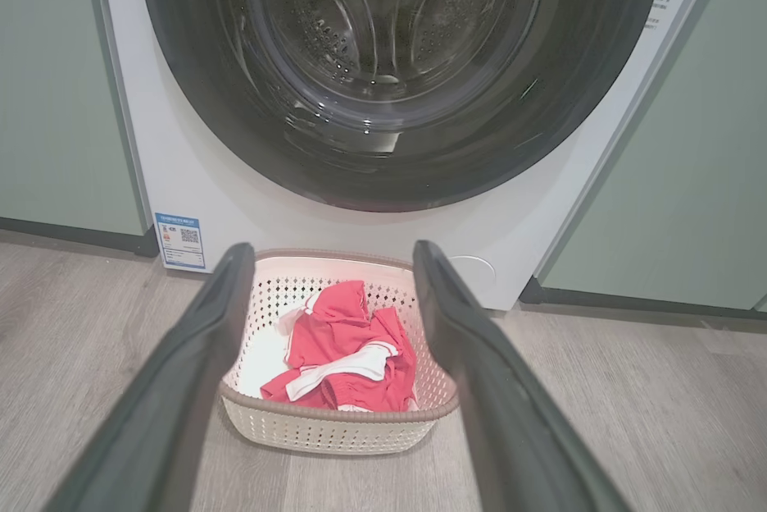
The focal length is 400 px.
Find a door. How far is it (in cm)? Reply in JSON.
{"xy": [607, 45], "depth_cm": 40.3}
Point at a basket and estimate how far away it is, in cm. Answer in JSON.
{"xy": [329, 434], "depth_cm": 45.8}
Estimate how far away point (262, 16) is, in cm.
45.9
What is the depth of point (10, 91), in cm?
53.0
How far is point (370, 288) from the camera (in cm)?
63.4
